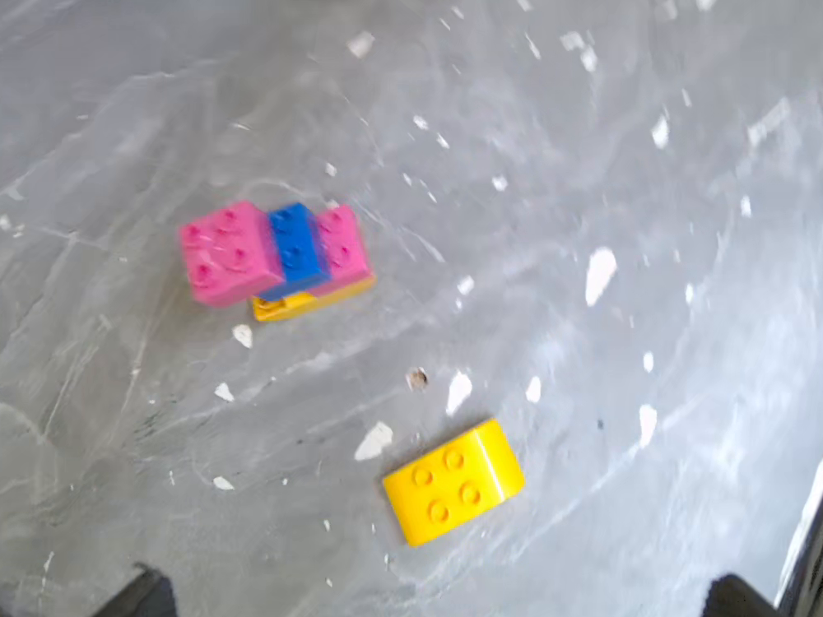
The maximum extent of the loose yellow brick is roughly 6.2 cm.
A string stretched from the loose yellow brick near (454, 482) to the bench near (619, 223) would measure 14.6 cm.
